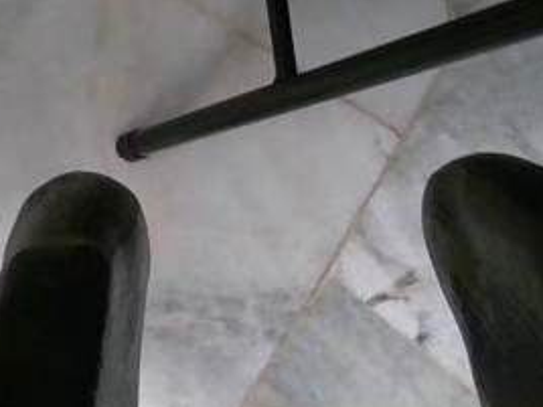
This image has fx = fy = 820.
Is the spot at pixel x=221, y=266 nearer the camera than the spot at pixel x=130, y=292, or is it the reverse? Tell me briefly.
The spot at pixel x=130, y=292, I think.
distance from camera to the spot at pixel x=197, y=292? Tell me briefly.
Close to 65.8 centimetres.
I'd like the distance from the camera to the spot at pixel x=343, y=207. Tell me briefly.
68.6 centimetres from the camera.
